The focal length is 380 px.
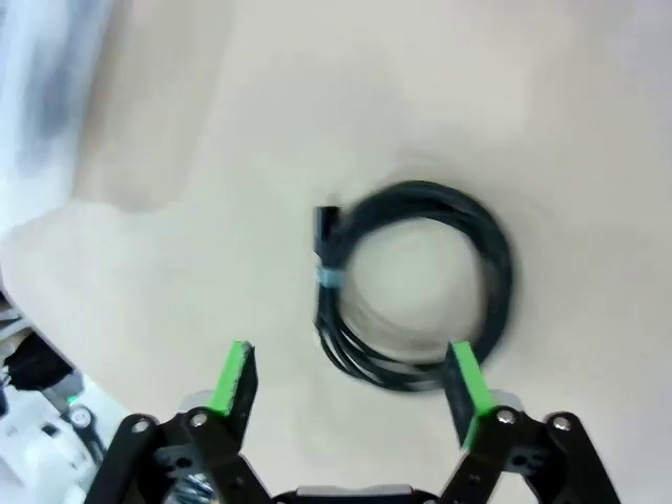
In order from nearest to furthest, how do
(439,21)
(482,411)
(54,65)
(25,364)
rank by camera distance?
(482,411)
(439,21)
(54,65)
(25,364)

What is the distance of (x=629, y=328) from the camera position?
0.21 meters

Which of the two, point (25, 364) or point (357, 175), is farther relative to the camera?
point (25, 364)

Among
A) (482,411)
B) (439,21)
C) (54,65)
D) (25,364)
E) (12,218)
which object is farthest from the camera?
(25,364)

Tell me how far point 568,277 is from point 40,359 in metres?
1.93

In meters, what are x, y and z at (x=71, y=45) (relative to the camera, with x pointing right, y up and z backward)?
(-0.227, 0.183, -0.228)

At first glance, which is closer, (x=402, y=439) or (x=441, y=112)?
(x=441, y=112)

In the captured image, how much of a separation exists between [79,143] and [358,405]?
35.9 cm

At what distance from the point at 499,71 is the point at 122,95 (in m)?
0.30

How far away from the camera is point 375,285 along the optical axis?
0.26 metres

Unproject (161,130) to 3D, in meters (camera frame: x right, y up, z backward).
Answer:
(-0.142, 0.104, -0.271)

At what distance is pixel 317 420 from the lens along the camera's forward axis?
0.31 meters

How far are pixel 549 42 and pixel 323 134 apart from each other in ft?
0.51

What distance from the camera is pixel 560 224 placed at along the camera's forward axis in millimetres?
207

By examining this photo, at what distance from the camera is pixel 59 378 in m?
1.43

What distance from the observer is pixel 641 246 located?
0.19 metres

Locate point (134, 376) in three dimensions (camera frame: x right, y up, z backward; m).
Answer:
(-0.231, -0.131, -0.376)

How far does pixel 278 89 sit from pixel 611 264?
0.812 ft

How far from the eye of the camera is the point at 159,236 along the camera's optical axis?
302mm

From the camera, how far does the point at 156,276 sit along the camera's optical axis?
317mm

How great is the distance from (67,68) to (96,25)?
0.156 feet

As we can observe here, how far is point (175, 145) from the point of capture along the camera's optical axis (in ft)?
0.89

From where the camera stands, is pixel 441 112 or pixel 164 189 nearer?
pixel 441 112
